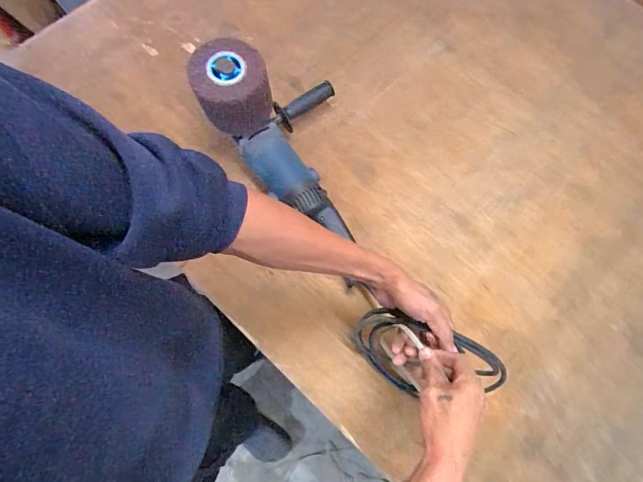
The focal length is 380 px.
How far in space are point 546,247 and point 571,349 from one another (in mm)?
189

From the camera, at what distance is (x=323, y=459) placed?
123.1 centimetres

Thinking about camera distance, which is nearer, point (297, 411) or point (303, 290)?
point (303, 290)

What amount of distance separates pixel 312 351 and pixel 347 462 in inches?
30.48

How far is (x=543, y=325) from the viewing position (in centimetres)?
64.3

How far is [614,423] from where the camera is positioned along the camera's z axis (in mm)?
589

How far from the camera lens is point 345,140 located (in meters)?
0.761

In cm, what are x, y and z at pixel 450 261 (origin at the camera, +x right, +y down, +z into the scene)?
(24.5, 3.8, 69.4)

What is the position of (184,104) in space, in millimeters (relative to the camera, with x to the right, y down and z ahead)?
(-266, -268, 772)

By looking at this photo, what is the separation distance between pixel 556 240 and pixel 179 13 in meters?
0.901

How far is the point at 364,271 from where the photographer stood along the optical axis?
46.9cm

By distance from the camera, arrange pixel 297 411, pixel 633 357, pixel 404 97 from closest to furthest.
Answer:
pixel 633 357
pixel 404 97
pixel 297 411

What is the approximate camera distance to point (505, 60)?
0.842 m

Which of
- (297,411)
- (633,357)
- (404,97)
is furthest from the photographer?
(297,411)

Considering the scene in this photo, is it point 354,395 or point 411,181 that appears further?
point 411,181

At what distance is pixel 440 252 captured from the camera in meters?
0.698

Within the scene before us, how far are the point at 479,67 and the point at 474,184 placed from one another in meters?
0.301

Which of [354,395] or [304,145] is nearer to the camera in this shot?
[354,395]

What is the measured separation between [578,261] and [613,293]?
0.082 meters

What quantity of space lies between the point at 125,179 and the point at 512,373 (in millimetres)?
630

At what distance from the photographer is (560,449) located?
0.585 metres

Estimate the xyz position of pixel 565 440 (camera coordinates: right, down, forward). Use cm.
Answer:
(40.4, 32.8, 58.9)

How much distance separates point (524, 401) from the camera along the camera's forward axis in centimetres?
60.6
